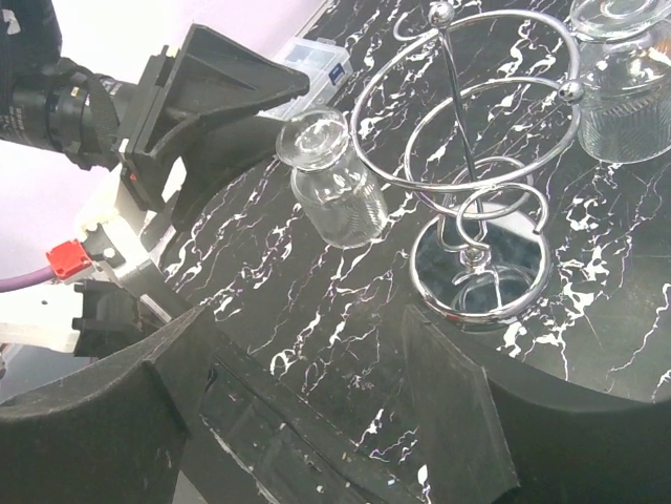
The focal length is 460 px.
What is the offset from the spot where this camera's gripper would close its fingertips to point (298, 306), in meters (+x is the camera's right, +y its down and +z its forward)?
(-0.031, 0.048, 0.414)

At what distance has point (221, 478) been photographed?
1.606ft

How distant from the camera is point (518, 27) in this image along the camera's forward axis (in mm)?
647

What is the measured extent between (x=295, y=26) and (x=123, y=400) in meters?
0.998

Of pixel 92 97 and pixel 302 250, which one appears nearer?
pixel 92 97

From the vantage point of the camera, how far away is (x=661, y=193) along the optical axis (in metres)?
0.465

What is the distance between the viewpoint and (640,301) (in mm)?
426

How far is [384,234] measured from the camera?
1.853 ft

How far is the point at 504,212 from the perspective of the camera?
0.491m

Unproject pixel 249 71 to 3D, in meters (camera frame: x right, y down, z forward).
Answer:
(-0.055, -0.114, 0.287)

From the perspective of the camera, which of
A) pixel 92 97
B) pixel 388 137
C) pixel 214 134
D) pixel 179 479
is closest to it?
pixel 92 97

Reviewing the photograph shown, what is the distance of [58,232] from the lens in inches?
29.56

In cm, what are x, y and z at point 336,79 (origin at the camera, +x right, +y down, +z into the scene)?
(0.0, -26.7, 70.5)

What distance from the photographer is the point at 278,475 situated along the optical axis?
471mm

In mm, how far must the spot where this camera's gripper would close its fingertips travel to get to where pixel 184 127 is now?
157

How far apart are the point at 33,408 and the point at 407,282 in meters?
0.475

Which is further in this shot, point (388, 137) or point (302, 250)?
point (388, 137)

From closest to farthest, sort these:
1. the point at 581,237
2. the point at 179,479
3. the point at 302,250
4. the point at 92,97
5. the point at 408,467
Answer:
the point at 92,97, the point at 408,467, the point at 581,237, the point at 179,479, the point at 302,250

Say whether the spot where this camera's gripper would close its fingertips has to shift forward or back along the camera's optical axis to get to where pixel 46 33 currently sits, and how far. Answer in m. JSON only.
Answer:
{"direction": "forward", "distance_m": 0.104}

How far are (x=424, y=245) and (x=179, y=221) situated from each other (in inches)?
11.80

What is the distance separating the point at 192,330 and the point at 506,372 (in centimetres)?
8.0

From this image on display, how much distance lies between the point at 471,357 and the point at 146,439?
2.72 inches

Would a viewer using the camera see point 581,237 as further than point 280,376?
No

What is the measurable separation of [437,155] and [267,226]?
249mm

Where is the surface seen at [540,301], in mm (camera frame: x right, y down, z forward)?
(203, 49, 459)

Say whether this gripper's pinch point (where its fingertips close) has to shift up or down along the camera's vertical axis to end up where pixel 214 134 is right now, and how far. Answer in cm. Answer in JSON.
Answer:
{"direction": "up", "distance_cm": 10.4}

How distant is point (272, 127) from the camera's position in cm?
34.4
